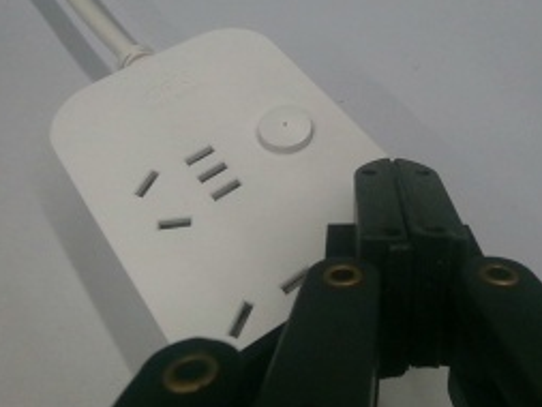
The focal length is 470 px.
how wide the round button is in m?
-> 0.015 metres
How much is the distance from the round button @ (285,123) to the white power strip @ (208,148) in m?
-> 0.021 metres
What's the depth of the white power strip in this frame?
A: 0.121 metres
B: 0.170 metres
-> A
